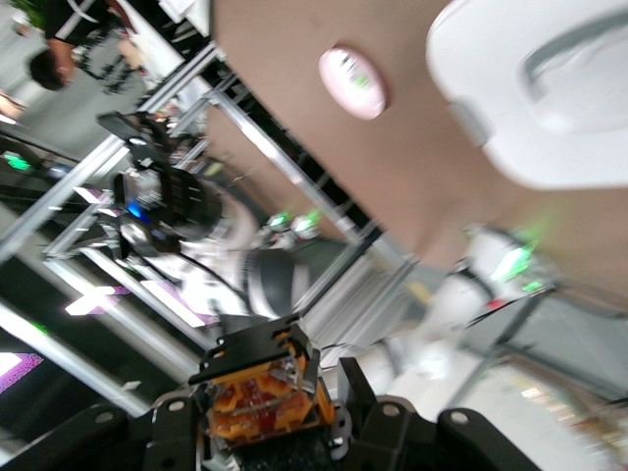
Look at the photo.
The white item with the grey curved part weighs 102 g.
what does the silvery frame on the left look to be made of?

It looks like metal, probably aluminium.

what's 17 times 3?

51

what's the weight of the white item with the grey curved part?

102 g

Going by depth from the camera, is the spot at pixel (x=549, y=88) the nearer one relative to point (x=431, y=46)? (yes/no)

Yes.

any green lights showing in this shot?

yes, several

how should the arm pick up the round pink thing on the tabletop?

Grip it gently by the rim and keep it level so anything on it doesn't slide off.

